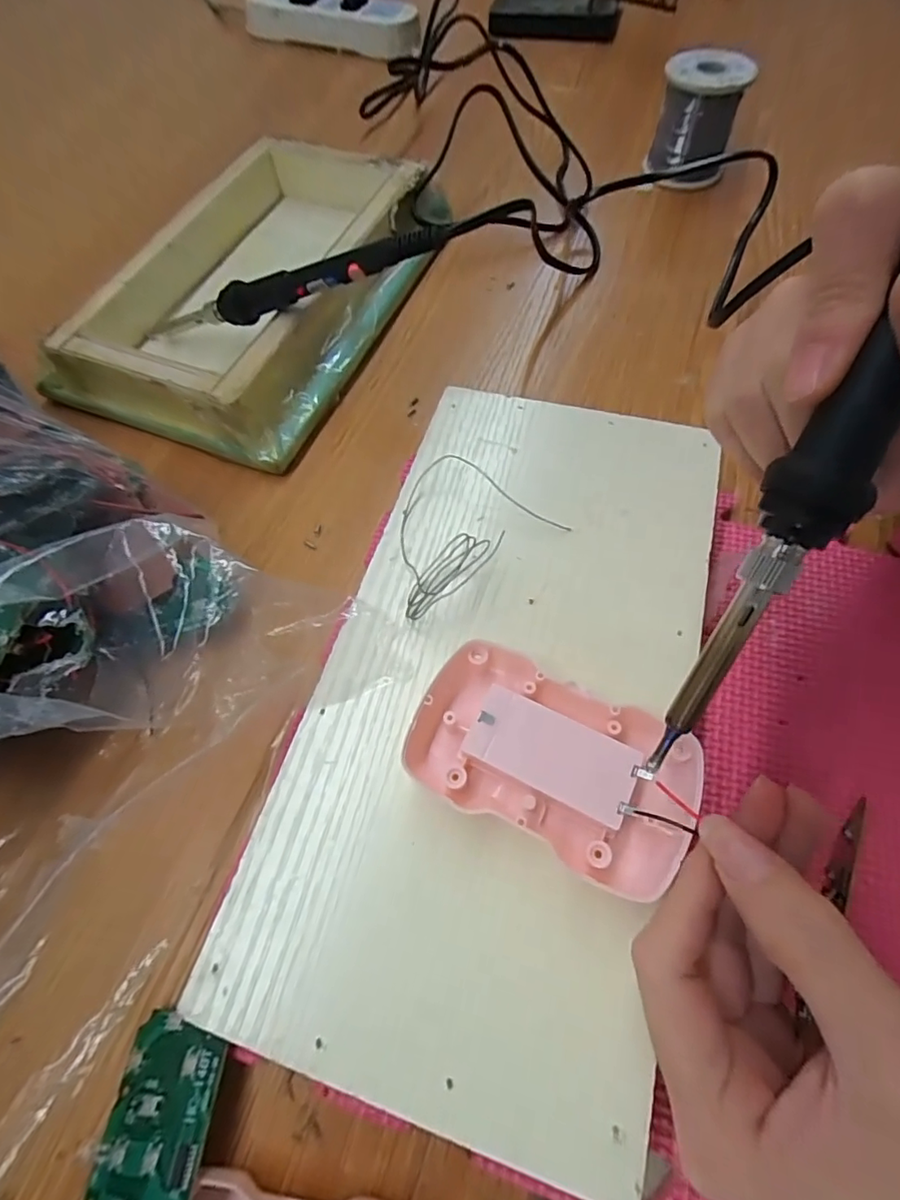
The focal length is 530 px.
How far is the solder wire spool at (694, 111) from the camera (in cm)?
40.2
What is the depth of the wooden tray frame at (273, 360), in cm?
35.5
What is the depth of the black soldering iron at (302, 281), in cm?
30.2
